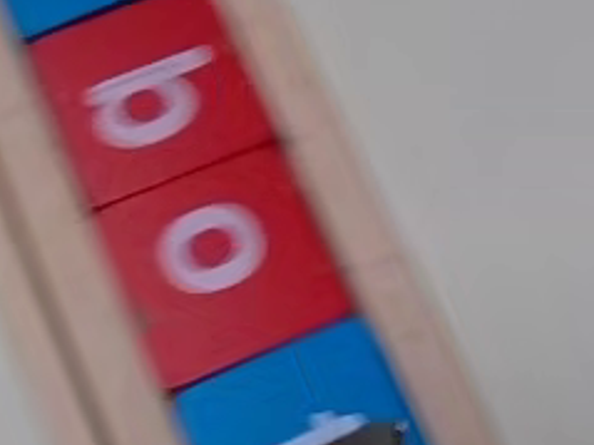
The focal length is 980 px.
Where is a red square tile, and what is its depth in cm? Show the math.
Location: (147, 88)
Edge pixels: (60, 126), (236, 58)
Apparent size = √((236 − 60)² + (126 − 58)²) = 189 px
Actual size ≈ 3.2 cm
Depth = focal length × actual size ÷ apparent size = 980 × 3.2 ÷ 189 = 16.6 cm
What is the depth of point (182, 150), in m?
0.164
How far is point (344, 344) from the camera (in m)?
0.161
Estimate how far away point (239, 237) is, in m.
0.163
